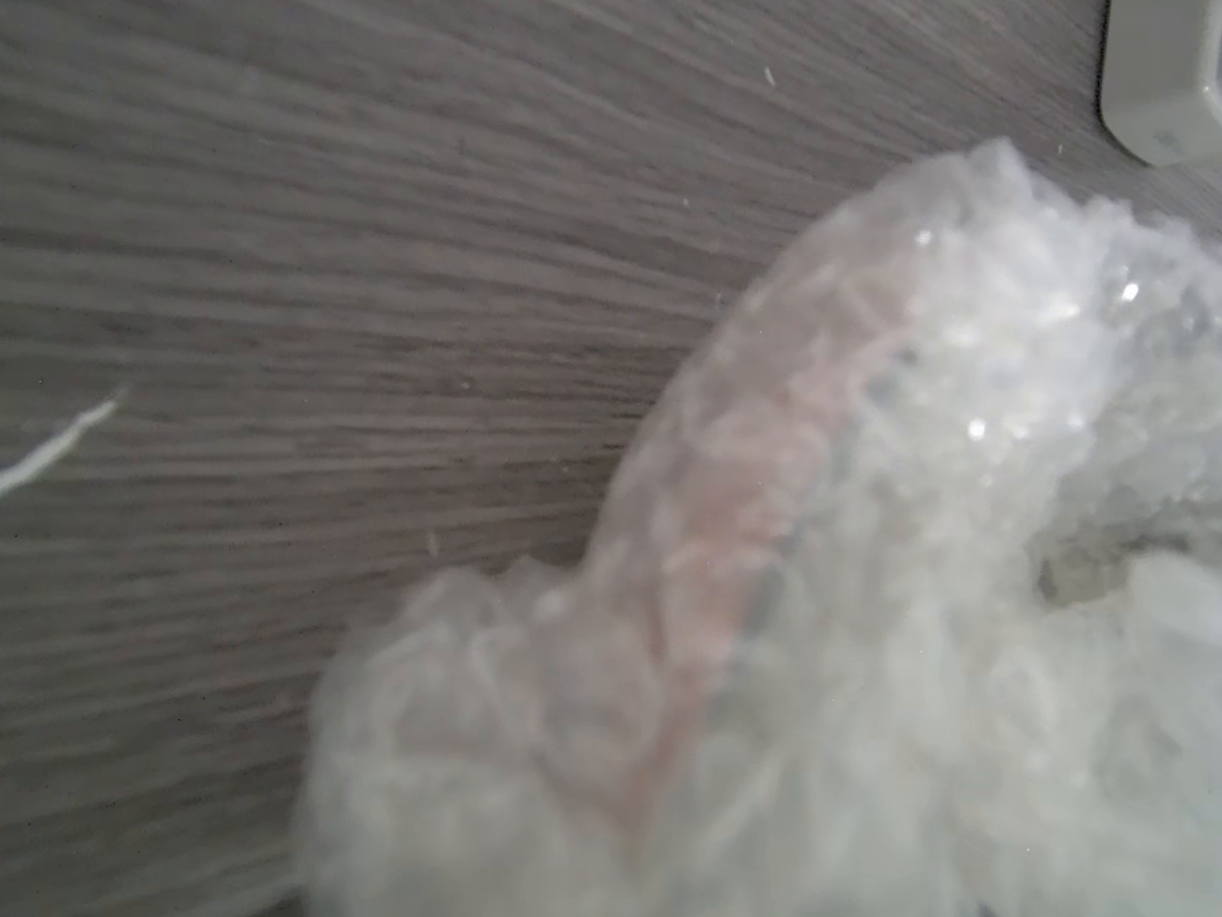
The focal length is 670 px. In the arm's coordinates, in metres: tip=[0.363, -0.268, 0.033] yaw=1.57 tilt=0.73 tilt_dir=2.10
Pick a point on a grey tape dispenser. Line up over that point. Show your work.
Grey tape dispenser: at (1215, 14)
Going straight down, the gripper lands at: (602, 790)
Offset right in the image ≈ 0.156 m
Offset up in the image ≈ 0.140 m
Image right, in the arm's axes = (cos(yaw), sin(yaw)) = (cos(1.57), sin(1.57)) = (0.001, 1.000)
Image up, in the arm's axes = (-sin(yaw), cos(yaw)) = (-1.000, 0.001)
Move = offset right × image right + offset up × image up = 0.156 × (0.001, 1.000) + 0.140 × (-1.000, 0.001) = (-0.140, 0.156) m
Goal = tip + move = (0.363, -0.268) + (-0.140, 0.156) = (0.223, -0.112) m
Distance to move = √((-0.140)² + 0.156²) = 0.210 m
Already lined up (within 0.02 m)? 0.210 ≥ 0.02, so no
